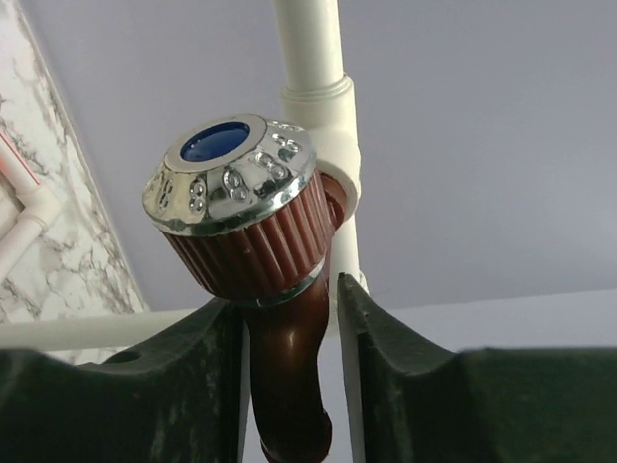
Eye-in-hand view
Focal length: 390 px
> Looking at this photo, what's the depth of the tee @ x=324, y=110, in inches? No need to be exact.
6 in
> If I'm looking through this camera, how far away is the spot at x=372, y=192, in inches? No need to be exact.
23 in
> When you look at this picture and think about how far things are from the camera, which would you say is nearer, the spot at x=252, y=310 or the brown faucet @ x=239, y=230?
the brown faucet @ x=239, y=230
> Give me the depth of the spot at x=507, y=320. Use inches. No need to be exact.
25 in
